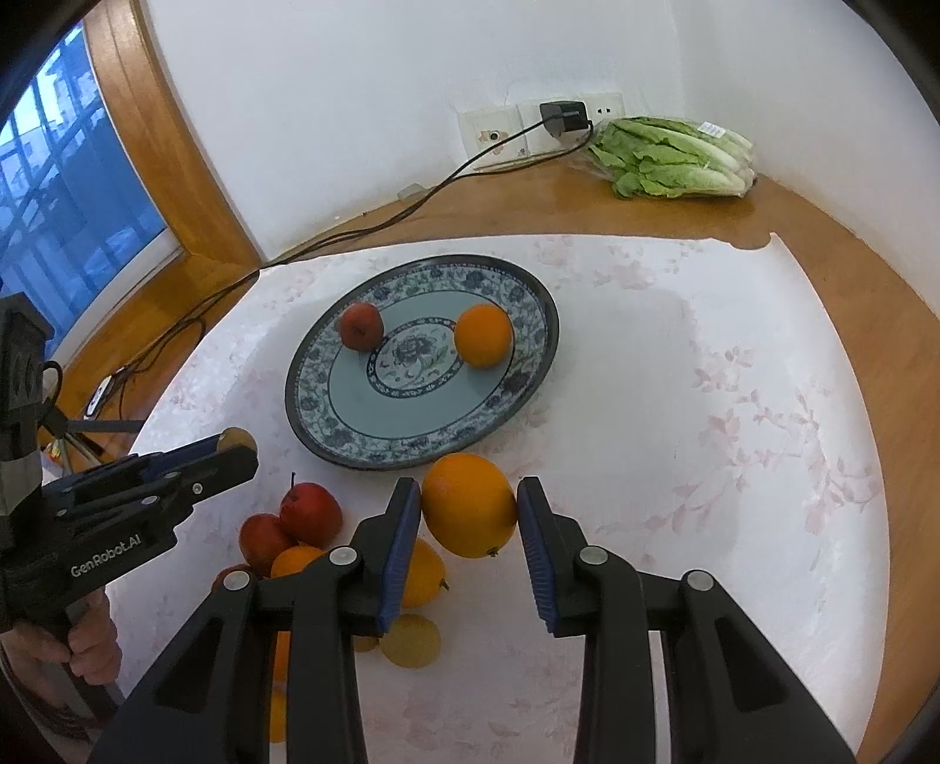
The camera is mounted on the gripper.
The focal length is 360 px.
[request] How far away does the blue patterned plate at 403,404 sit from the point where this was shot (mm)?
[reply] Maybe 203 mm.
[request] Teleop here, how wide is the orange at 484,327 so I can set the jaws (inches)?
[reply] Best guess: 1.2 in.
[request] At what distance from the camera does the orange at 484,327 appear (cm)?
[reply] It's about 19.0 cm away.
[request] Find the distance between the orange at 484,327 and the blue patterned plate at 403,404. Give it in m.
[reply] They're about 0.063 m apart.
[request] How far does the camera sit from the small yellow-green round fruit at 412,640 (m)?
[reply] That's 0.114 m.
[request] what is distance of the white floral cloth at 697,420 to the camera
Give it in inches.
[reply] The white floral cloth at 697,420 sits about 6.1 in away.
